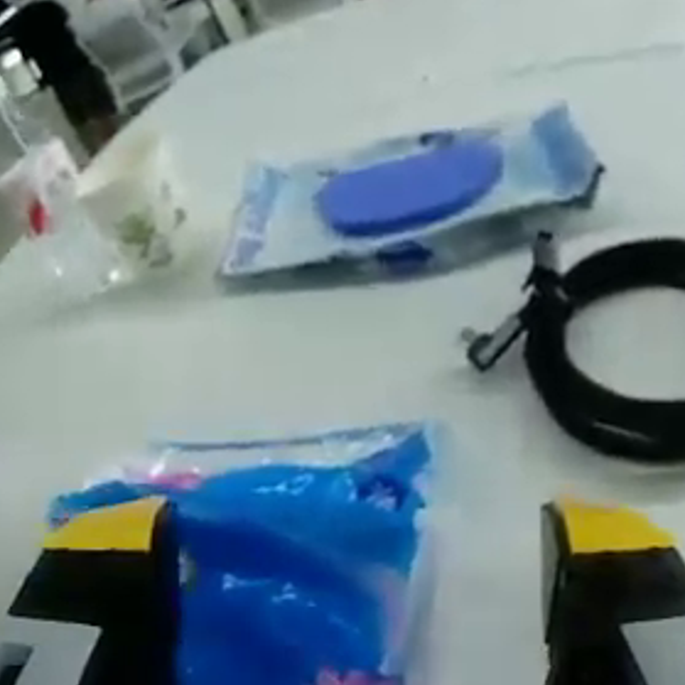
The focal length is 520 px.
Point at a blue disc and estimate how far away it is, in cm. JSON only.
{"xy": [411, 192], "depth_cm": 27.9}
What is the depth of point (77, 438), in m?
0.239
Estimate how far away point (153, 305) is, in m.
0.310
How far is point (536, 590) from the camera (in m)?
0.121
